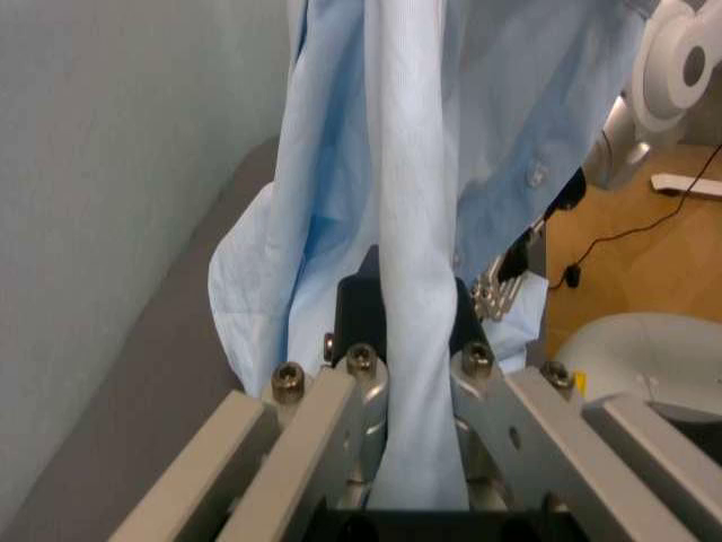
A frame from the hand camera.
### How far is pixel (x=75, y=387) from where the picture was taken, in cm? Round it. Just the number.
50

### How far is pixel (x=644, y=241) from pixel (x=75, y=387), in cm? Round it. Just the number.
145

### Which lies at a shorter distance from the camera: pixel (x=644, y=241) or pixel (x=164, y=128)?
pixel (x=164, y=128)

